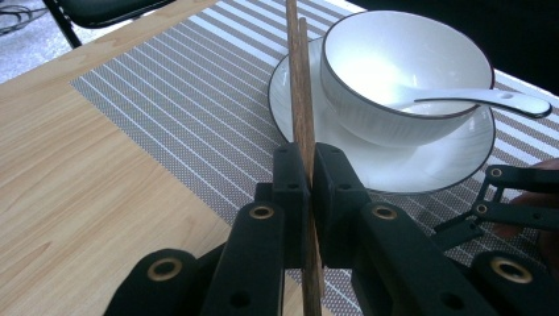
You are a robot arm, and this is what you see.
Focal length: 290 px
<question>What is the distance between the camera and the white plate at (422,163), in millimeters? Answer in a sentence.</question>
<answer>The depth of the white plate at (422,163) is 221 millimeters.</answer>
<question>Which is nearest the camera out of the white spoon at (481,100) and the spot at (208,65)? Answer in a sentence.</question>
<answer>In the comparison between the white spoon at (481,100) and the spot at (208,65), the closer to the camera is the white spoon at (481,100).</answer>
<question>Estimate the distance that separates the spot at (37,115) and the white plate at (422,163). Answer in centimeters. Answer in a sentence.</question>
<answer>From the spot at (37,115) to the white plate at (422,163) it is 33.3 centimeters.</answer>
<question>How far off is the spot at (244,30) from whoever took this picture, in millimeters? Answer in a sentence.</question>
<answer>The estimated depth of the spot at (244,30) from the camera is 329 millimeters.</answer>
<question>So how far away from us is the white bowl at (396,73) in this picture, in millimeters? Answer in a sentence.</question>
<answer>In camera coordinates, the white bowl at (396,73) has a depth of 229 millimeters.</answer>
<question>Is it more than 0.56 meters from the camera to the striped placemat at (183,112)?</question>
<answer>Nope</answer>
